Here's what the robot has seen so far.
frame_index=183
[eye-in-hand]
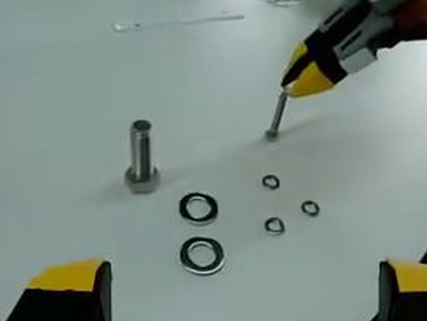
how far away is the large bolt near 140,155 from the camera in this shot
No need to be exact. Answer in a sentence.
The depth of the large bolt near 140,155 is 11 inches.
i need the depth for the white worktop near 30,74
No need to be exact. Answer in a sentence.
The z-distance from the camera to the white worktop near 30,74 is 17 inches.
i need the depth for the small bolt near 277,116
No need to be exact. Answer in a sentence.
The image puts the small bolt near 277,116 at a depth of 15 inches.
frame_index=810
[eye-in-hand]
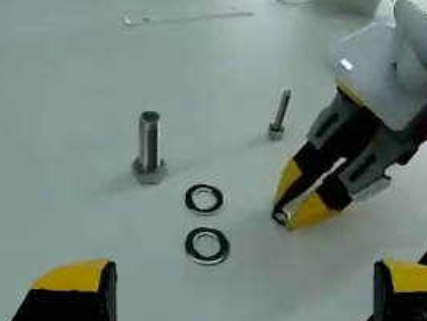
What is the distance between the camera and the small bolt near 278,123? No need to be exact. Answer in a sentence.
The small bolt near 278,123 has a depth from the camera of 15 inches.
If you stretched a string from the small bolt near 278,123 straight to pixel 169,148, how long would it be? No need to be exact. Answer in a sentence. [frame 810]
Going straight from the small bolt near 278,123 to pixel 169,148 covers 5 inches.
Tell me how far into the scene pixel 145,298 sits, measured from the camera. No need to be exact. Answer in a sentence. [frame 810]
The camera is separated from pixel 145,298 by 9 inches.
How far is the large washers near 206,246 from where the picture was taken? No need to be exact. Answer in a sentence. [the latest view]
Relative to the camera, the large washers near 206,246 sit at a depth of 11 inches.
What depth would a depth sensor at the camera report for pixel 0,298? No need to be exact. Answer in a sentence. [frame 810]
The camera's distance to pixel 0,298 comes out to 8 inches.
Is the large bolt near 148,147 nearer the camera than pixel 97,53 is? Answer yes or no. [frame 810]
Yes
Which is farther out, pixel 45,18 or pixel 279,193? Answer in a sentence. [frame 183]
Of pixel 45,18 and pixel 279,193, the one with the larger depth is pixel 45,18.
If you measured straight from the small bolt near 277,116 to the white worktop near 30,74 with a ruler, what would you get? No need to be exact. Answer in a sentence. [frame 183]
The segment joining the small bolt near 277,116 and the white worktop near 30,74 has a length of 14 inches.
